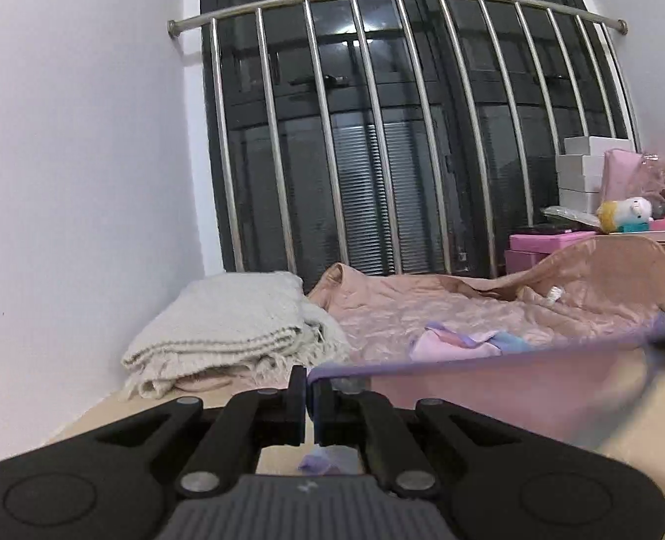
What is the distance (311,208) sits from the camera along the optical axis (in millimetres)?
937

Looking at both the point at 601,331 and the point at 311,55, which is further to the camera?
the point at 311,55

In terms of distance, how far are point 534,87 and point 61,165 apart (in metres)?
1.170

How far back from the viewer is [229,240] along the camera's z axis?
0.991m

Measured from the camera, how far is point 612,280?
50.7cm

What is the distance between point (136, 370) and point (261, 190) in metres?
0.599

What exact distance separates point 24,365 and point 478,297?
83.4 centimetres

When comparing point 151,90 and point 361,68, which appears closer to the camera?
point 151,90

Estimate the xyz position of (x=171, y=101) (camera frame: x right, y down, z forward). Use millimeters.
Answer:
(-420, -453, 840)

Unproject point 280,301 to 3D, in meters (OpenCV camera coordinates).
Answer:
(-0.079, 0.048, 0.553)

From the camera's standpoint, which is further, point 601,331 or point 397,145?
point 397,145

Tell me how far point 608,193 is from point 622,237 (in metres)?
0.242

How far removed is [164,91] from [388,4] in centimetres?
69.5

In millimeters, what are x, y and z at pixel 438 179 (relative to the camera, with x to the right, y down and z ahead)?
(270, -230, 892)

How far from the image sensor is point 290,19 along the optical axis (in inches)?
34.92

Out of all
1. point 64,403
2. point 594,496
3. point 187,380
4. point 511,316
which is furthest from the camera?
point 511,316

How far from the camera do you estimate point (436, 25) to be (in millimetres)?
891

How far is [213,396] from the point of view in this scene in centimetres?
45.7

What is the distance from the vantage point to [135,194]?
64.3 centimetres

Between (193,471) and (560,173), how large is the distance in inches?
41.88

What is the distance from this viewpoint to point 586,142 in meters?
0.724

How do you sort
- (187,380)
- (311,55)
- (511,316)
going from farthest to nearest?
(311,55) > (511,316) > (187,380)

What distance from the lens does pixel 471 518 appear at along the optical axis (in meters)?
0.048
